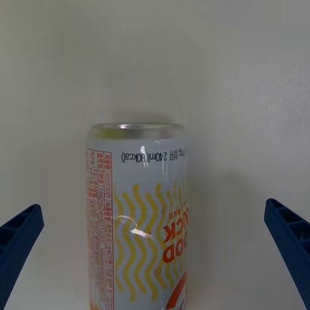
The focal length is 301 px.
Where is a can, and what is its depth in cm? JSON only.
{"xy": [138, 237], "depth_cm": 13.5}
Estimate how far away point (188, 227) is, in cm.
17.9
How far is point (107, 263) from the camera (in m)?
0.139
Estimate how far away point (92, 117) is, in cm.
18.4
